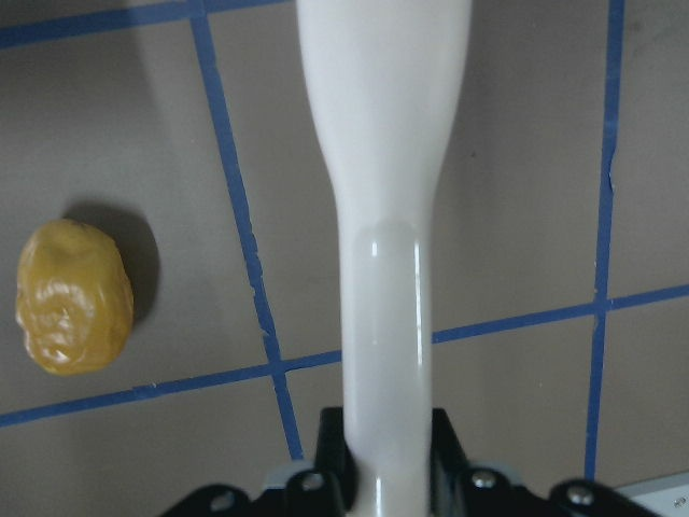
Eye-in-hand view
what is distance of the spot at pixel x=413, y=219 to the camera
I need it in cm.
11.9 cm.
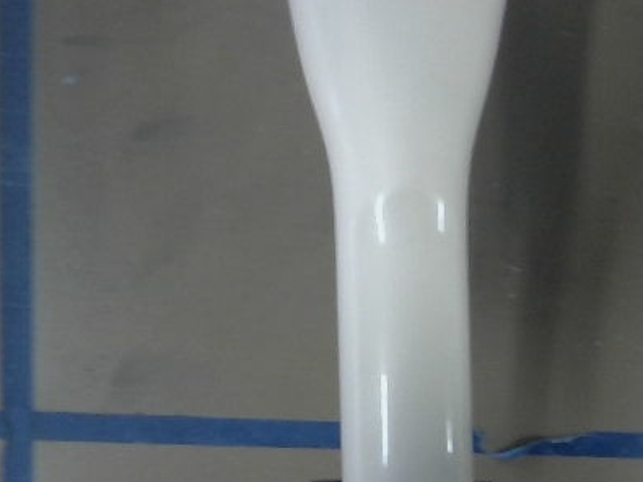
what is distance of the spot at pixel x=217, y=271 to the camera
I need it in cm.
24.1 cm.
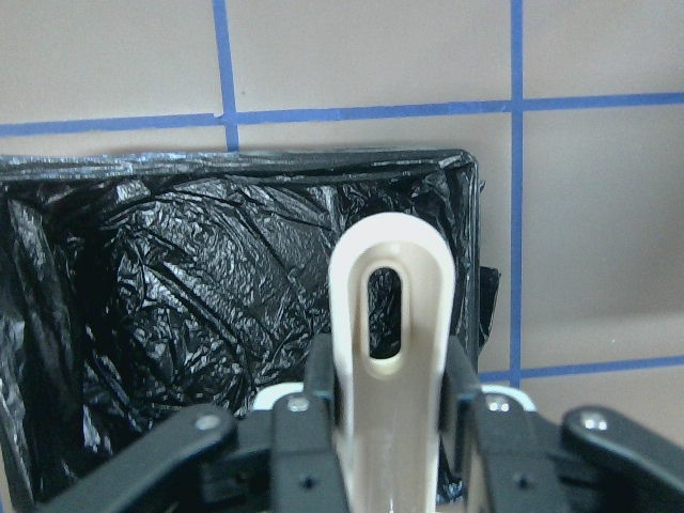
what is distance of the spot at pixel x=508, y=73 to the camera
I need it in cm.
40.3 cm.
